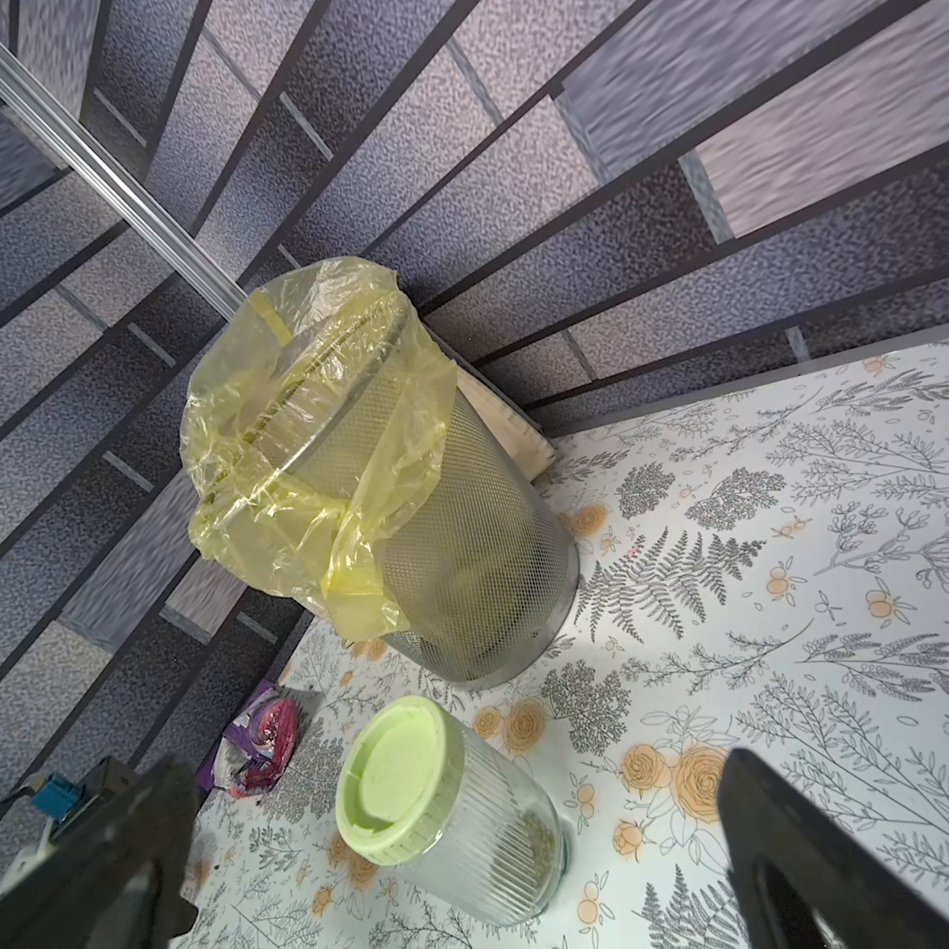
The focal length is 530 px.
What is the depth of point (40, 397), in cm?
65.6
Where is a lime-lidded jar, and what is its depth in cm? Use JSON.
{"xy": [452, 813], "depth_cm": 27.6}
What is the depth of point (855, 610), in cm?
32.2
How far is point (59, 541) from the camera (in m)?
0.652
